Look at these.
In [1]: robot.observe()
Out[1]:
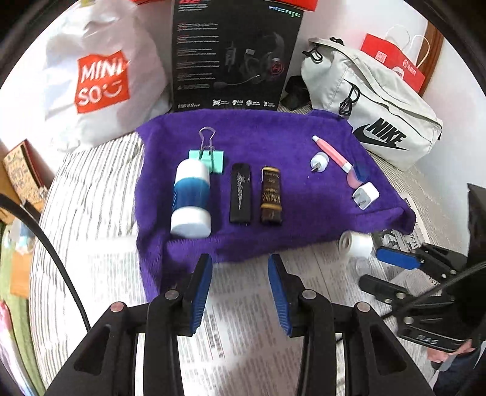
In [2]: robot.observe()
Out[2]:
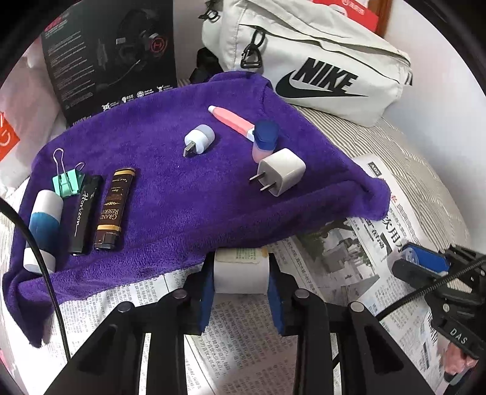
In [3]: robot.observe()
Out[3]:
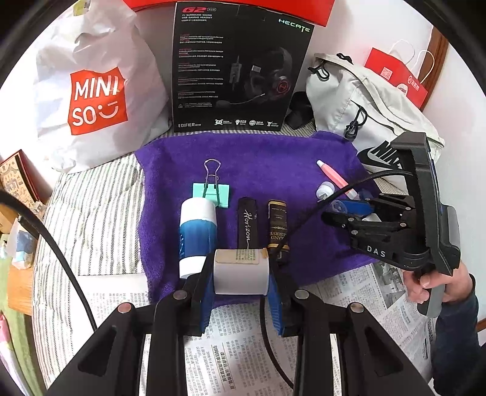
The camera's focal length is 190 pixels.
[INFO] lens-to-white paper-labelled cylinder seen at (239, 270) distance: 9.9 centimetres.
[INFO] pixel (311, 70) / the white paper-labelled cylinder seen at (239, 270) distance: 39.3 centimetres.
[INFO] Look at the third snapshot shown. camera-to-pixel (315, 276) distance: 18.3 centimetres.
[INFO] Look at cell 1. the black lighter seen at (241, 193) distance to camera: 19.5 centimetres.
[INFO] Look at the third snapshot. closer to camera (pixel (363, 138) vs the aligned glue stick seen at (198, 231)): The aligned glue stick seen at (198, 231).
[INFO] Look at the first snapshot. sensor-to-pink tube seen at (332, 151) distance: 26.7 centimetres.
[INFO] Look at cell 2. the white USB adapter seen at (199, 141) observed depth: 15.8 centimetres.
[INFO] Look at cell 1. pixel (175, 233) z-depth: 15.1 centimetres.
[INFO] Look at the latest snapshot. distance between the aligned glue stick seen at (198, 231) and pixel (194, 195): 6.2 centimetres.
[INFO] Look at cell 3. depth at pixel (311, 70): 27.7 centimetres.
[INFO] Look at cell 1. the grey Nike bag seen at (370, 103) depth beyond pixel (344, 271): 6.7 centimetres.
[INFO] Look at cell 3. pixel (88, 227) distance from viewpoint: 17.7 centimetres.
